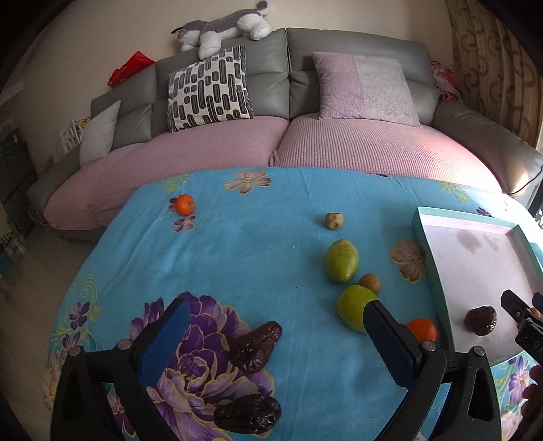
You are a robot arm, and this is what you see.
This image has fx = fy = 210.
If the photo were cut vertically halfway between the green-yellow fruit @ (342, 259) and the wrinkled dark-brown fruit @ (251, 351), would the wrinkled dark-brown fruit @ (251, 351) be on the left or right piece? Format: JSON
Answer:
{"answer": "left"}
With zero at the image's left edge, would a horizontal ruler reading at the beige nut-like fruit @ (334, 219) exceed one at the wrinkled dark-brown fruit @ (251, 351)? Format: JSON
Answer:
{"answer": "yes"}
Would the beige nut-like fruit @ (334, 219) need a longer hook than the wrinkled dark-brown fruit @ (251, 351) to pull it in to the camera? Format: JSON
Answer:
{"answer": "yes"}
